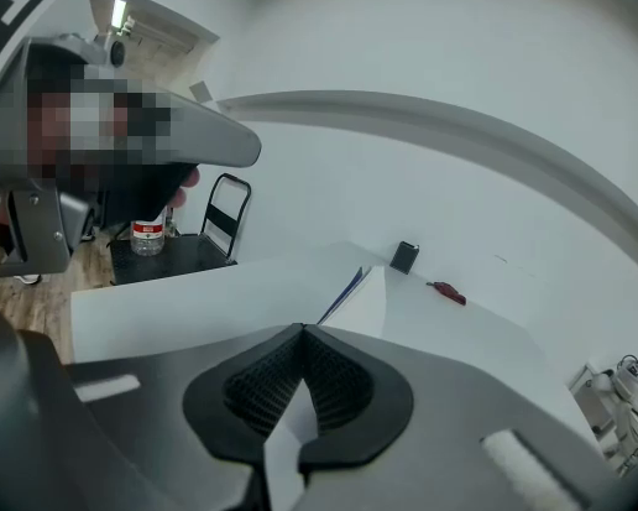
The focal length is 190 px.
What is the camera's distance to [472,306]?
1.886ft

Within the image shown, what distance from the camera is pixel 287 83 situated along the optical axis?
67.7 cm

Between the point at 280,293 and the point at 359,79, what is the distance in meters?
0.795

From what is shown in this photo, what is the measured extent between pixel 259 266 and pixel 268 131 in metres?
0.955

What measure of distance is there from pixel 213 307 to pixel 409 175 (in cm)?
75.6

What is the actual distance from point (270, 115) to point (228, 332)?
3.858 feet

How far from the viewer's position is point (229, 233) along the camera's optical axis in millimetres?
1143

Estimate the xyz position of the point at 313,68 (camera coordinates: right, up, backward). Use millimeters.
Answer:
(-12, 831, -603)

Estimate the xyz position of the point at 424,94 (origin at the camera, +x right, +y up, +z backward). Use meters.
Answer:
(0.362, 0.519, -0.446)

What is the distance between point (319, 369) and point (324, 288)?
0.296 metres

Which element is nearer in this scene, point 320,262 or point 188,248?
point 320,262

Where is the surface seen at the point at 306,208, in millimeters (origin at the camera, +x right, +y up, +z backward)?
(-64, 233, -904)

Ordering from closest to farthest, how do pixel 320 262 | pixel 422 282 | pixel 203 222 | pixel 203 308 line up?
pixel 203 308, pixel 320 262, pixel 422 282, pixel 203 222

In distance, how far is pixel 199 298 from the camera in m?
0.239

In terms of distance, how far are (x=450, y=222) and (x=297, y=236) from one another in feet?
2.278

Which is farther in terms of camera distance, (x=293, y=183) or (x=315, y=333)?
(x=293, y=183)

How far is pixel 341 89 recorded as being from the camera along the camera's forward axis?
0.571m

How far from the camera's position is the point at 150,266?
0.807 m

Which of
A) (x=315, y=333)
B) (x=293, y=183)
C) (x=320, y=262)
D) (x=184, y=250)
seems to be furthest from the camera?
(x=184, y=250)

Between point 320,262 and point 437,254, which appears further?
point 437,254

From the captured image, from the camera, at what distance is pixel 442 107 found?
1.485ft

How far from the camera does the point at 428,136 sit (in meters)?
0.583

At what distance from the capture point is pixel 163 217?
879 millimetres
